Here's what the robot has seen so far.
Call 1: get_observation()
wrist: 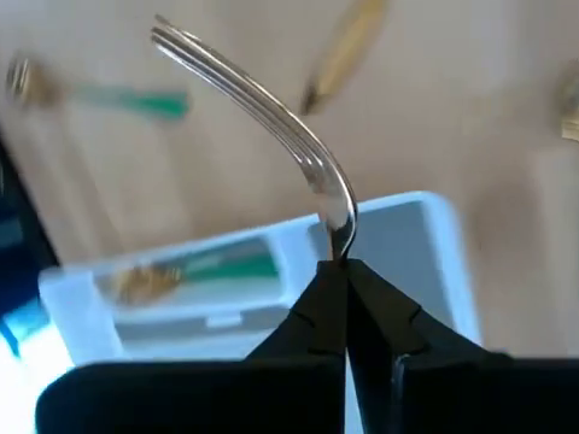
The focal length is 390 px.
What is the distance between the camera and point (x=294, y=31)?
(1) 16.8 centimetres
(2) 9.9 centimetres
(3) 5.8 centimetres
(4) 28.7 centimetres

(4) 28.7 centimetres

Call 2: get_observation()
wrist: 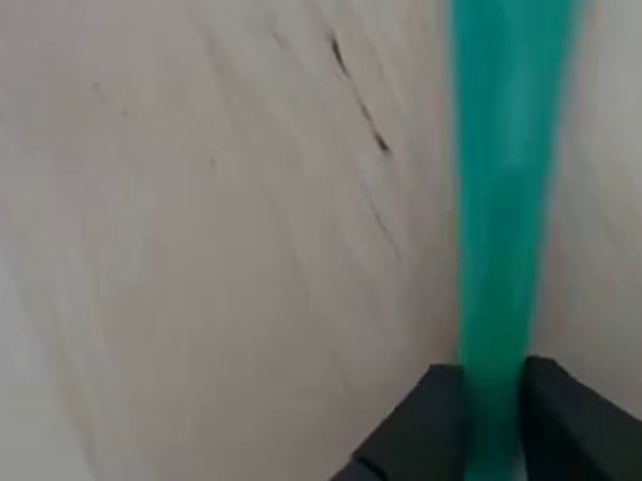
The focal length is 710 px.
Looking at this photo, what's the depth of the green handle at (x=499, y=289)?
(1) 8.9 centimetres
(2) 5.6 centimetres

(1) 8.9 centimetres

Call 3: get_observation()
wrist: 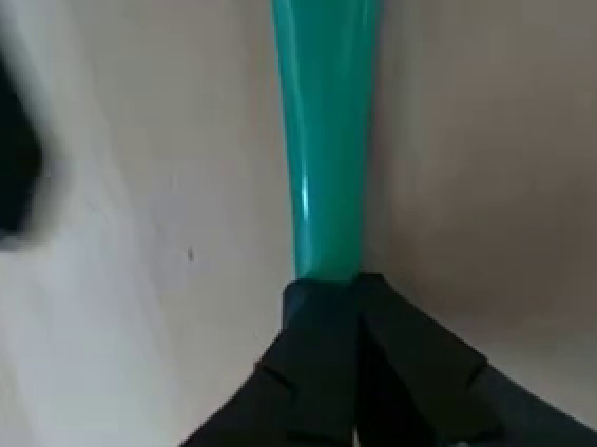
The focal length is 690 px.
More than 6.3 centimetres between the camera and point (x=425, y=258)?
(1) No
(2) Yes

(2) Yes

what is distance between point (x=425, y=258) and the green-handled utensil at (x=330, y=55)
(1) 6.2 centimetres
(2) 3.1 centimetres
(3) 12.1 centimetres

(2) 3.1 centimetres

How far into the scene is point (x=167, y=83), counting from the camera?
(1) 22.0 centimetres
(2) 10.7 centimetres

(2) 10.7 centimetres

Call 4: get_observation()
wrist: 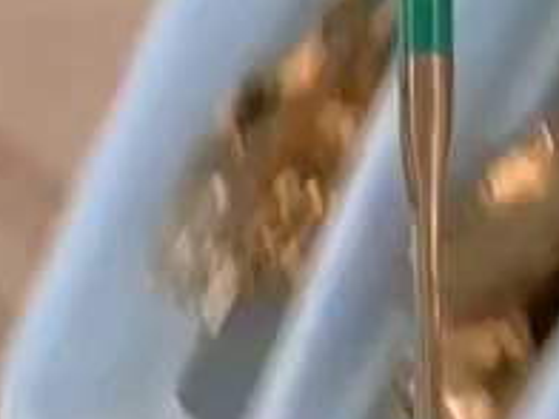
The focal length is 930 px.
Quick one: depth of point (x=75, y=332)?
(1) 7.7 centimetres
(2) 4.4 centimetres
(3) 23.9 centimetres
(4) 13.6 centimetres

(3) 23.9 centimetres

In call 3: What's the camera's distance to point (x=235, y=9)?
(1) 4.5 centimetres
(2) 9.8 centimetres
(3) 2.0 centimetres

(2) 9.8 centimetres

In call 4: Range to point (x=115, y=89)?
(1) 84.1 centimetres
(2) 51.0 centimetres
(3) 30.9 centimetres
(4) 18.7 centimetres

(3) 30.9 centimetres

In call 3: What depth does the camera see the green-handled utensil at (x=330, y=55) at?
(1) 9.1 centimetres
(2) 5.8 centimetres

(1) 9.1 centimetres

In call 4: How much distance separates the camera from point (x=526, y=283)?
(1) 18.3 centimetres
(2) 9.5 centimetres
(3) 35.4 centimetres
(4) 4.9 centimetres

(1) 18.3 centimetres

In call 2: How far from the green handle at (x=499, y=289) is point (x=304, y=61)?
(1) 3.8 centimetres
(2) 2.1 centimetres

(1) 3.8 centimetres

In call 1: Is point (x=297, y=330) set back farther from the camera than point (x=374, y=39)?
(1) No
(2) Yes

(1) No

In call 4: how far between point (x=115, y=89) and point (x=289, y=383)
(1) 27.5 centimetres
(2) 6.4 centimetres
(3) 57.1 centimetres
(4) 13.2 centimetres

(4) 13.2 centimetres

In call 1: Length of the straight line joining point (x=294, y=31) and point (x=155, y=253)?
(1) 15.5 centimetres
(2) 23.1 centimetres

(2) 23.1 centimetres

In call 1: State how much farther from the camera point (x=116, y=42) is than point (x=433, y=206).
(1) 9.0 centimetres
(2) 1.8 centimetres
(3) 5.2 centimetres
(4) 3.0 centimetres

(3) 5.2 centimetres

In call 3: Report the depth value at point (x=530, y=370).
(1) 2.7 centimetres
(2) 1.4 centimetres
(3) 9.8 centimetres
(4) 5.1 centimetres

(3) 9.8 centimetres

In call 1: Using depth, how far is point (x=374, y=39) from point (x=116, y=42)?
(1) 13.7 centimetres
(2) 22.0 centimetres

(2) 22.0 centimetres

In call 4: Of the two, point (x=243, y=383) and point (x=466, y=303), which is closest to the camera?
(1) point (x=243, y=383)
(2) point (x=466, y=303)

(2) point (x=466, y=303)

